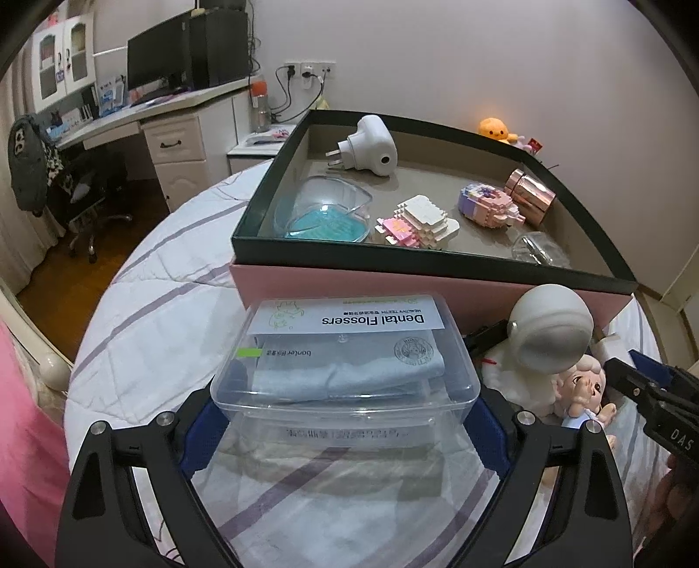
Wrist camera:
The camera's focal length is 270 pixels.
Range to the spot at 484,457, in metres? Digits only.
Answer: 0.068
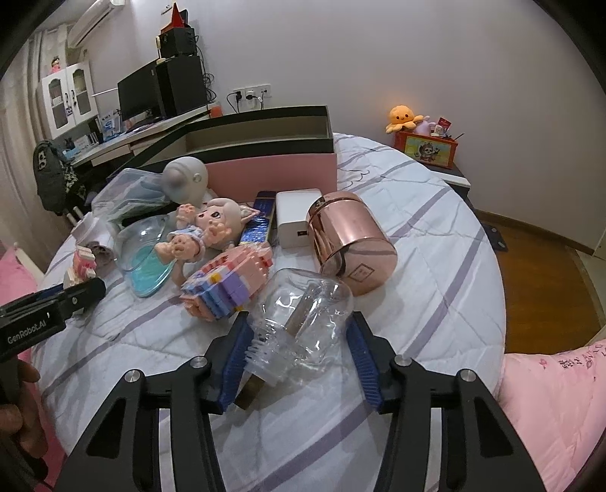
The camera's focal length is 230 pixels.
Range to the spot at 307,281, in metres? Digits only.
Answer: 0.126
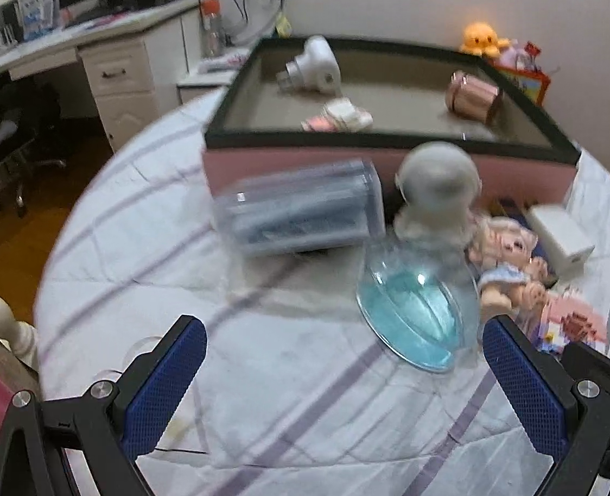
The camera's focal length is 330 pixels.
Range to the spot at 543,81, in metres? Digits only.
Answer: 0.911
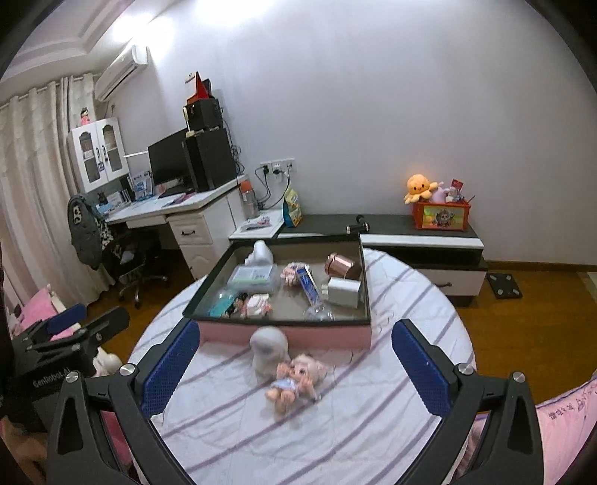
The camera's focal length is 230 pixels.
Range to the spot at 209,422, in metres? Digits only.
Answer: 0.214
